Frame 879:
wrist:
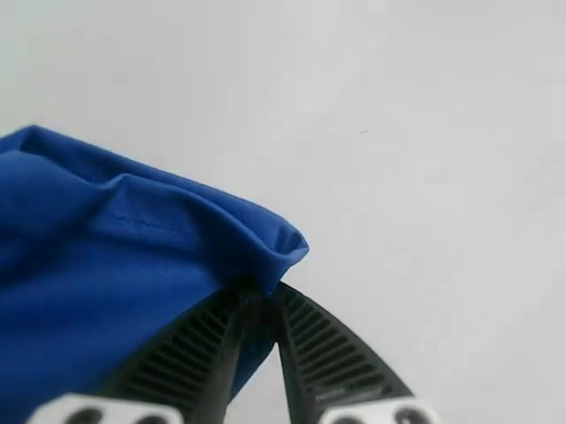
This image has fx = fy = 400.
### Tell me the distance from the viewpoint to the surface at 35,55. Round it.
About 41 centimetres

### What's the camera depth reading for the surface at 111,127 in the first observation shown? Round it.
About 40 centimetres

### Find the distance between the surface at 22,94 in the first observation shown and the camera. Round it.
About 41 centimetres

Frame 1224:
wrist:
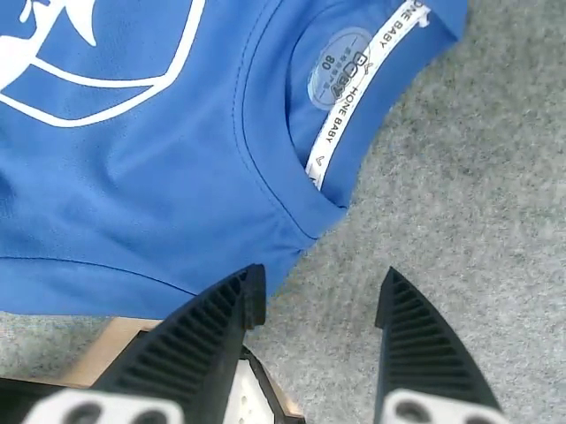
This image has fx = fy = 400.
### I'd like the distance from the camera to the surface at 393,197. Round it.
About 21 centimetres

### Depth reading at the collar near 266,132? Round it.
About 19 centimetres

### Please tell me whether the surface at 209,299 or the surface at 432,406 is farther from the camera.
The surface at 209,299

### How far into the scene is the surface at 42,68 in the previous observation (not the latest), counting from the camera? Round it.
About 41 centimetres

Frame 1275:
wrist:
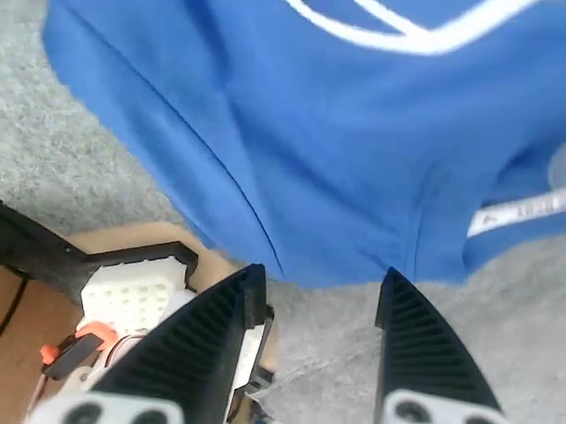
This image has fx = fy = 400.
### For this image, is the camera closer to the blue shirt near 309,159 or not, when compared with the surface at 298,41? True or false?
False

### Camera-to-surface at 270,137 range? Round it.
About 16 centimetres

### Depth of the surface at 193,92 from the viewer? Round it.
About 15 centimetres

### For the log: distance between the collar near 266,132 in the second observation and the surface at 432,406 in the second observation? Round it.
About 14 centimetres

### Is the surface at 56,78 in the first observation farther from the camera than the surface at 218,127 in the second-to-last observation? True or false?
True

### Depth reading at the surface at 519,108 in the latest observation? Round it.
About 14 centimetres

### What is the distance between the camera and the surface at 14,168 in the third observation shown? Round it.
About 19 centimetres

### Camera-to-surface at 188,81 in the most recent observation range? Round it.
About 15 centimetres

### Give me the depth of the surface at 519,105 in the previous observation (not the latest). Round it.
About 19 centimetres

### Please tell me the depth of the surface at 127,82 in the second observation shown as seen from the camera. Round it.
About 18 centimetres

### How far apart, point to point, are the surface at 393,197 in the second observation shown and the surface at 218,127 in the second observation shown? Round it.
About 9 centimetres

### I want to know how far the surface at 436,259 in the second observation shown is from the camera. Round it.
About 22 centimetres

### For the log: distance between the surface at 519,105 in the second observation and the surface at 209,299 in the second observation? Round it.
About 17 centimetres

